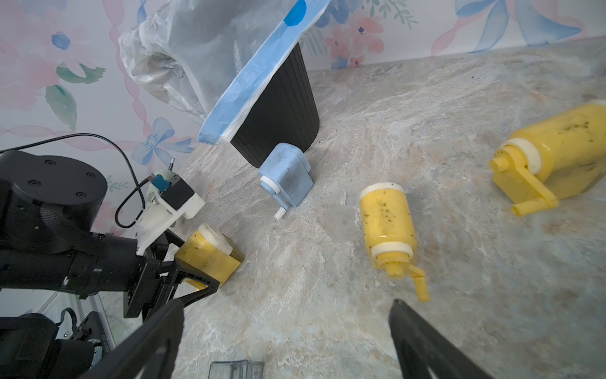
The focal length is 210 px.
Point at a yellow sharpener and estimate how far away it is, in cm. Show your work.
Location: (209, 251)
Edges: (188, 238), (233, 271)
Apparent size = sqrt((233 - 188)^2 + (271 - 238)^2) = 56 px
Actual size ≈ 8.4 cm
Depth = focal length * actual size / apparent size = 210 * 8.4 / 56 = 31.5 cm
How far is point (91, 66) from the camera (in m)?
0.497
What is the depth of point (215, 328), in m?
0.306
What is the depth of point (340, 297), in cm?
25.8
